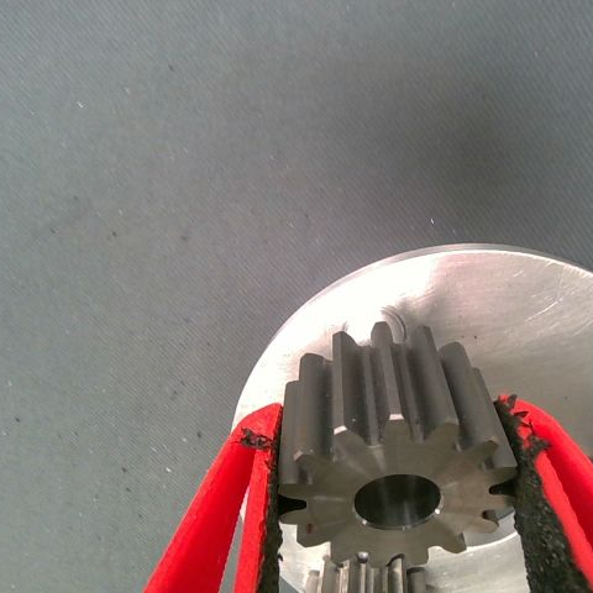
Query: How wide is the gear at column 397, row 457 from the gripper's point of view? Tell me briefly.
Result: Measured across, the gear at column 397, row 457 comes to 0.039 m.
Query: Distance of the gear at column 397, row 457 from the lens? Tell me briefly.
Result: The gear at column 397, row 457 lies at roughly 0.076 m from the camera.
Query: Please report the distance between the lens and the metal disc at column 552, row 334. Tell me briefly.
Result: The metal disc at column 552, row 334 is at a depth of 0.125 m.
